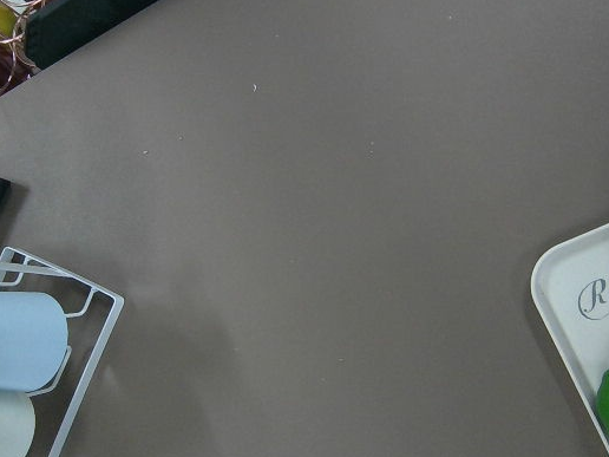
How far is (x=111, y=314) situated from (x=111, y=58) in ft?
0.817

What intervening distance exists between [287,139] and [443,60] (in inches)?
5.87

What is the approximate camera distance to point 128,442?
479 mm

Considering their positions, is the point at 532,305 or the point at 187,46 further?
the point at 187,46

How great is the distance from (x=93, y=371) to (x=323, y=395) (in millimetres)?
212

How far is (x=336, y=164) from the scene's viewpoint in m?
0.474

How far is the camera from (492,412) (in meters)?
0.414

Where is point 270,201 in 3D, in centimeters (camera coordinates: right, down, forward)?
(-2.9, -2.4, 48.3)

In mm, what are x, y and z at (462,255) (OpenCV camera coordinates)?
(127, 22, 438)

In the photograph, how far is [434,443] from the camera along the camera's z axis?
0.420 m

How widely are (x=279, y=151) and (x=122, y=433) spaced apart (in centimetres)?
28.3

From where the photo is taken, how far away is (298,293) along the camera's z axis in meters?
0.464

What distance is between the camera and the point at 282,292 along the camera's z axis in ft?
1.535

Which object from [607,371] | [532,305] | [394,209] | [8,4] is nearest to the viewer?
[607,371]

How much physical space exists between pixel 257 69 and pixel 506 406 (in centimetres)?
35.6

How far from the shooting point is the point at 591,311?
0.408 metres

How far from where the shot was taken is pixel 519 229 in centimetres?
43.1

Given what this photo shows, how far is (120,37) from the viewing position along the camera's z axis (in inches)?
21.51

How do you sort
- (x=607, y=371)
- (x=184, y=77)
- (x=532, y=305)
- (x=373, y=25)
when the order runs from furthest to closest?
(x=184, y=77) > (x=373, y=25) > (x=532, y=305) > (x=607, y=371)

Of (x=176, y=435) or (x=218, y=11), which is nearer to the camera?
(x=176, y=435)

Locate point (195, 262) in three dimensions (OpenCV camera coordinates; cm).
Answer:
(-9.7, 3.1, 49.1)

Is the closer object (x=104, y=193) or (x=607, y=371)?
(x=607, y=371)

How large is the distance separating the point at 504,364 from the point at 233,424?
8.90 inches
